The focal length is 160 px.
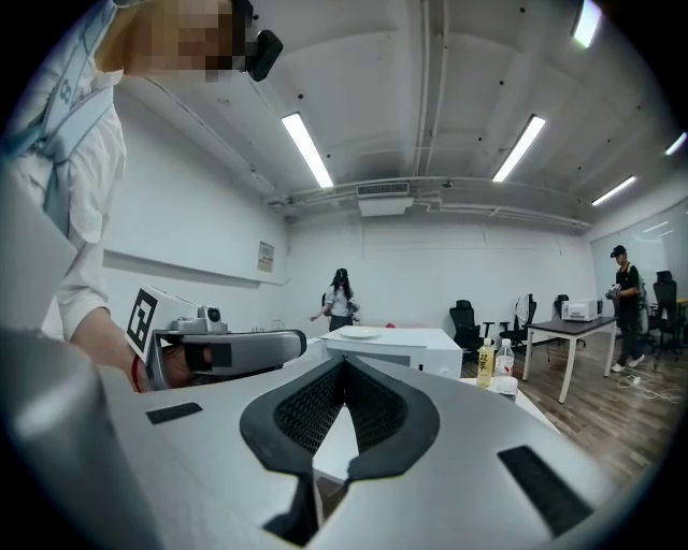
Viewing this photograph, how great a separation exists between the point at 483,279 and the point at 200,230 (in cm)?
473.3

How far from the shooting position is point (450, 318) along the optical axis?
2.683 m

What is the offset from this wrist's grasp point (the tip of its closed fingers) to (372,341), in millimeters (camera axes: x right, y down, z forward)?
(93, 152, 379)

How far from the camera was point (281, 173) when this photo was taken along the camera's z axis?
8.073ft

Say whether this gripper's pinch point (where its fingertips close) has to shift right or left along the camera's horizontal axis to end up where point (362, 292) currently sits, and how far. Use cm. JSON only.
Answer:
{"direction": "right", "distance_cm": 35.5}

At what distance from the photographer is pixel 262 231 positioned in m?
2.850

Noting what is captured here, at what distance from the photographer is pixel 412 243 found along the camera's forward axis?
306.1 centimetres

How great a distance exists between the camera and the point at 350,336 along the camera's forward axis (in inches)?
20.21

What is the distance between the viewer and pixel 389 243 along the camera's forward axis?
3159 mm

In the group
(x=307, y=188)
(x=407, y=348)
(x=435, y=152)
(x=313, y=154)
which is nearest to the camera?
(x=407, y=348)

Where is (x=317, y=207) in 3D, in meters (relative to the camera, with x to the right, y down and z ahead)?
(-0.640, -1.601, 3.620)

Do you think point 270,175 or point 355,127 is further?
point 270,175

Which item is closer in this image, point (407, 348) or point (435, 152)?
point (407, 348)

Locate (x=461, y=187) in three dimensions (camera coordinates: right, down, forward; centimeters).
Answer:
(221.2, -168.1, 246.5)

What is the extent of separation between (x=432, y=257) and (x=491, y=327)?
1.817 metres

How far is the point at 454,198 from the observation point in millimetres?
2659

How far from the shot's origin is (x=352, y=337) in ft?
1.680

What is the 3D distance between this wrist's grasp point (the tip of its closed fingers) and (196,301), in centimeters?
252.3

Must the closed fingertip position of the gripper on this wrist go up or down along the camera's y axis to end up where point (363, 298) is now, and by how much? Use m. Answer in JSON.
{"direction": "down", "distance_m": 0.379}

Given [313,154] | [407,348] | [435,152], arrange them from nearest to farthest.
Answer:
[407,348]
[313,154]
[435,152]

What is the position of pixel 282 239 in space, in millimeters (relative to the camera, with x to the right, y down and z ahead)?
(-1395, -823, 3434)

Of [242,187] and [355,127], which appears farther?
[242,187]

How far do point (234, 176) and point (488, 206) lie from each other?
440.7 centimetres

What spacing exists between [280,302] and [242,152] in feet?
9.384

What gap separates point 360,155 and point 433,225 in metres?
1.955

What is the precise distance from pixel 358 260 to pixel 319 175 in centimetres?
174.8

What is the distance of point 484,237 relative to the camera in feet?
8.874
